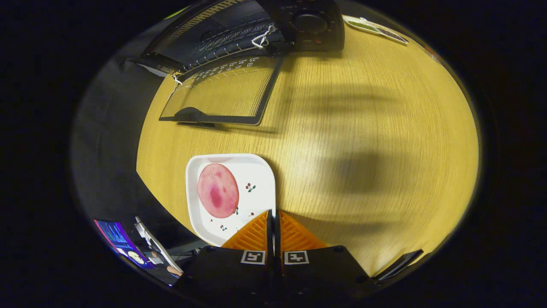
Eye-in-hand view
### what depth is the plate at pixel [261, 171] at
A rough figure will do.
6 in.

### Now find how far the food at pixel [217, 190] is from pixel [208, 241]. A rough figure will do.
4 in.

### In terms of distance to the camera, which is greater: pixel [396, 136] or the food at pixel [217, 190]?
The food at pixel [217, 190].

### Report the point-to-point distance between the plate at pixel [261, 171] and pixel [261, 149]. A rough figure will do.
1 in.

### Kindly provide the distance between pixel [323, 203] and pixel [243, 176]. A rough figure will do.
4 in.

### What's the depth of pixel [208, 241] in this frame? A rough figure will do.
6 in.

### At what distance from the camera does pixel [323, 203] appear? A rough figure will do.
5 in.

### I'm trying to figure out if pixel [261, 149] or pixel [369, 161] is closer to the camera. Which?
Pixel [369, 161].

